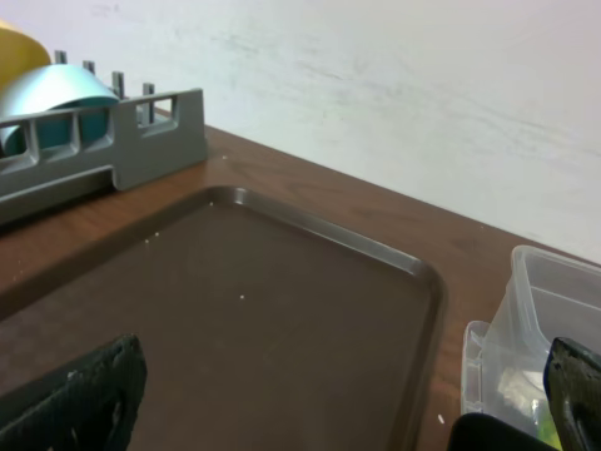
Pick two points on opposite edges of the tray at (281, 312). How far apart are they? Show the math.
Actual size ≈ 34.4 cm
Opposite edges: (5, 318), (440, 318)
Apparent size = 440 - 5 = 435 px
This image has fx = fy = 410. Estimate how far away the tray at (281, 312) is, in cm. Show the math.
Distance from the camera = focal length * actual size / apparent size = 410 * 34.4 / 435 = 32.4 cm
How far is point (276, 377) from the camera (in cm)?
28.9
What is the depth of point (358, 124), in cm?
60.7
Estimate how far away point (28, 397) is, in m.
0.07
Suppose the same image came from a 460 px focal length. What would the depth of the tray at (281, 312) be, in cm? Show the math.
Distance from the camera = focal length * actual size / apparent size = 460 * 34.4 / 435 = 36.4 cm
